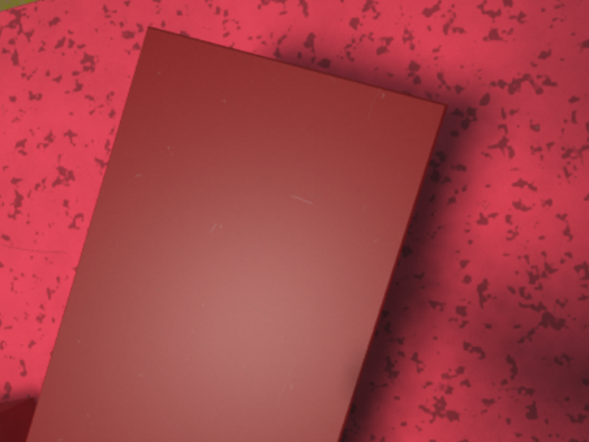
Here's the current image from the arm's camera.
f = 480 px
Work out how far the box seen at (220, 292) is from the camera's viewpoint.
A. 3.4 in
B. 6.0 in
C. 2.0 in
B.
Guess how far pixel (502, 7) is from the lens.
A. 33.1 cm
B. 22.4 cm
B.
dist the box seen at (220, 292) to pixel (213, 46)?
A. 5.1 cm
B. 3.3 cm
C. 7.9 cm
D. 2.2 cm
C.
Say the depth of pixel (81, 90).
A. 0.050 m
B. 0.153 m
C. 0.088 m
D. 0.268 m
D.
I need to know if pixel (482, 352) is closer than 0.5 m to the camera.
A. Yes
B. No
A.
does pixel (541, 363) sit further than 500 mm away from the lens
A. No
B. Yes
A.
